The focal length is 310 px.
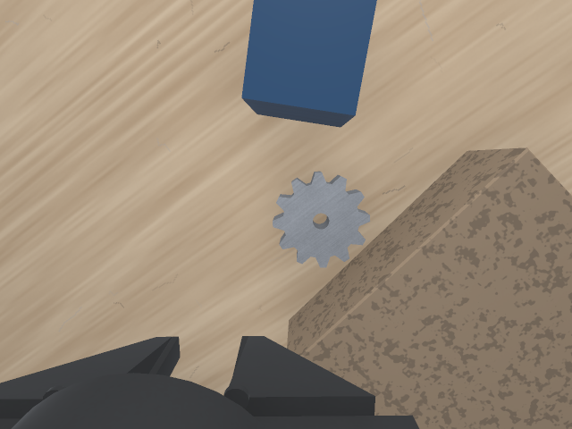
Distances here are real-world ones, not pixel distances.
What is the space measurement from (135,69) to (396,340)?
0.540ft

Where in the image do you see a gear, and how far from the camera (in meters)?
[324,232], 0.144 meters

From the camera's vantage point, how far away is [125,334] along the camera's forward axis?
0.171m

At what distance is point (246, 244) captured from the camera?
159 mm

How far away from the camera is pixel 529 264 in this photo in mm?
113

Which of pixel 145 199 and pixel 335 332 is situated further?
pixel 145 199

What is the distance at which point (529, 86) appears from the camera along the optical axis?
141mm

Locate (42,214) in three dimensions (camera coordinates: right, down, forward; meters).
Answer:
(-0.125, 0.000, 0.161)

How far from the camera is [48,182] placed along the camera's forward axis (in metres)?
0.158

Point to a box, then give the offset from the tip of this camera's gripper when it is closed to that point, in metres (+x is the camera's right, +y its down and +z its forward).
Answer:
[458, 302], offset (0.091, -0.014, 0.005)

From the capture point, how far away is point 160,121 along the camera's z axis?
0.151 m

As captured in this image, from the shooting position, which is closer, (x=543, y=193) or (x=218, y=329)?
(x=543, y=193)

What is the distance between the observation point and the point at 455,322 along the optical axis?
11.8cm

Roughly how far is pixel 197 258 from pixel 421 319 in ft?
0.351

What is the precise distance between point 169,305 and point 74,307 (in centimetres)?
5.2

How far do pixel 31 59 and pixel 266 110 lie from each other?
4.64 inches

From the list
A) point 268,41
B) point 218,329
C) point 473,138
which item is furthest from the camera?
point 218,329

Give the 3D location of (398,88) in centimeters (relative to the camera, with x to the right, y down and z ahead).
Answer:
(5.1, -5.7, 14.4)

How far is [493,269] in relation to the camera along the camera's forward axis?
114mm

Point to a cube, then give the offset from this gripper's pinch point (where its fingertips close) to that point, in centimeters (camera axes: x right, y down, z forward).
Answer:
(307, 58), offset (3.4, -9.9, -0.6)
